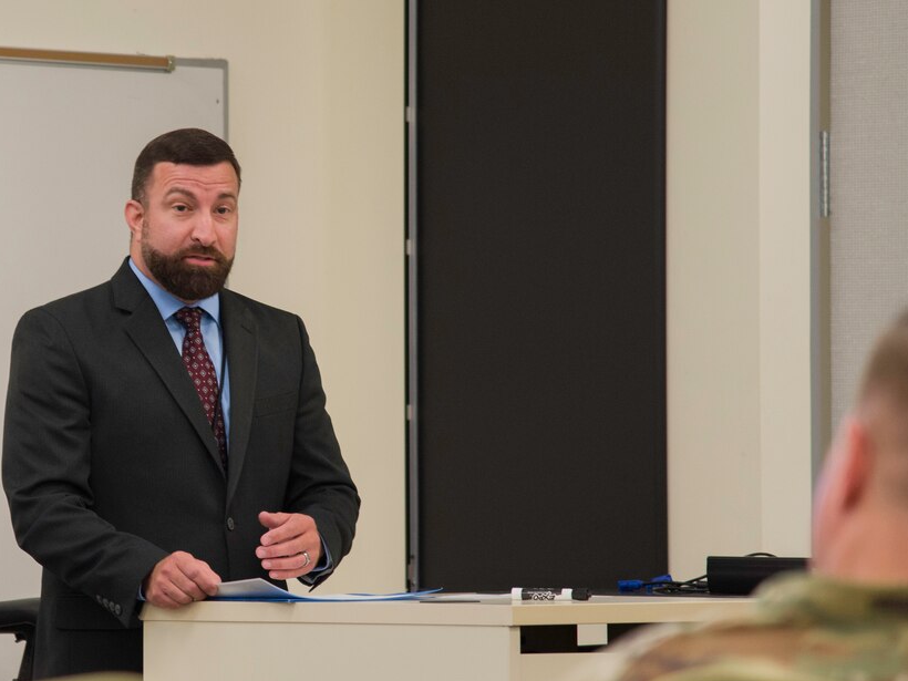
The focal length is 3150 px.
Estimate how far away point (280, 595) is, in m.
5.059
